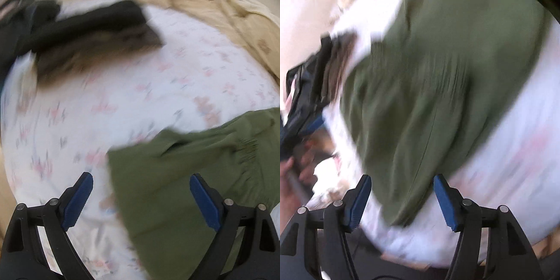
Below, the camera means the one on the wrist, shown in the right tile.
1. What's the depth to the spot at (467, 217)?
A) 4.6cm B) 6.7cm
B)
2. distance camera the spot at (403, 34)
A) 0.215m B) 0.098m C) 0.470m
A)
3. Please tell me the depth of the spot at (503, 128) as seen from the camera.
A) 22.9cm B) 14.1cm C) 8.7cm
B)
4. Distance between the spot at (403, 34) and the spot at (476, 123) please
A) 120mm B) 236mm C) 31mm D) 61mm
B)
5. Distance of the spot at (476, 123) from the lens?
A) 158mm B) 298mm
A)
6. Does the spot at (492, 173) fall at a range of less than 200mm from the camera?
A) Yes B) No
A)
